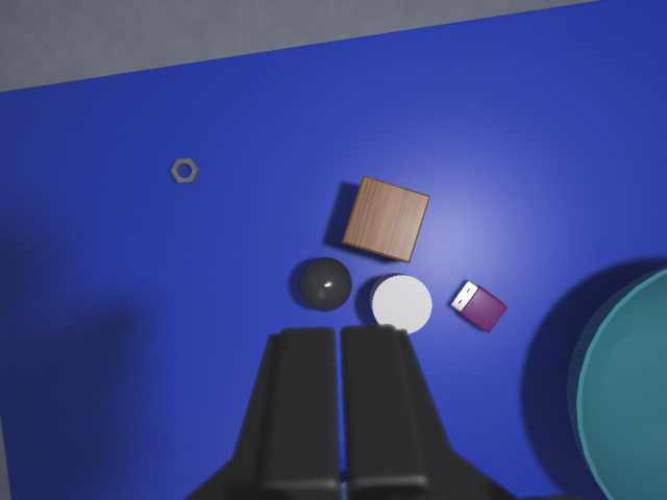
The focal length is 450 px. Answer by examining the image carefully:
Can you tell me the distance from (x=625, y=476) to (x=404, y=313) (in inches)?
8.08

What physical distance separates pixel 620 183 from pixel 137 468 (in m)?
0.463

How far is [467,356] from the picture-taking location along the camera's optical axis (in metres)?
0.372

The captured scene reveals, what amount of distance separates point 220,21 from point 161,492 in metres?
1.031

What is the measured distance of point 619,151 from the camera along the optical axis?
369mm

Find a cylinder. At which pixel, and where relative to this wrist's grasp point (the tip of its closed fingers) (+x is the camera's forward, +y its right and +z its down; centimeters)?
[400, 301], offset (25.3, 4.8, 2.0)

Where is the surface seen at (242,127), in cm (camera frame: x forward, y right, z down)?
(37.9, -7.6, -10.2)

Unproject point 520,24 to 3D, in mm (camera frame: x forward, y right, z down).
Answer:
(372, 153, -185)

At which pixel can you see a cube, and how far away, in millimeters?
(386,219), 324 millimeters

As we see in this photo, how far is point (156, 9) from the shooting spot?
3.561ft

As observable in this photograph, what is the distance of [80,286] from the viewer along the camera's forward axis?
383mm

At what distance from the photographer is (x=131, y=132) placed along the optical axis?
0.382m

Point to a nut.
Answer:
(179,168)

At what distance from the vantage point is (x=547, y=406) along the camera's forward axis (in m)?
0.370

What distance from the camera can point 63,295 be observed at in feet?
1.258

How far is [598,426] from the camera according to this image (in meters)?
0.354

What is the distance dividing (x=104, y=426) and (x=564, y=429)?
14.96 inches

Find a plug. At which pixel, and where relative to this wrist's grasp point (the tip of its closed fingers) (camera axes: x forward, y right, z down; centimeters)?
[478, 306], offset (27.9, 11.4, 2.7)

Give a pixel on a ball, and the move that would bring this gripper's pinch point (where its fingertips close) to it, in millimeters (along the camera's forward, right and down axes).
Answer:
(324,284), offset (253, -7, 8)
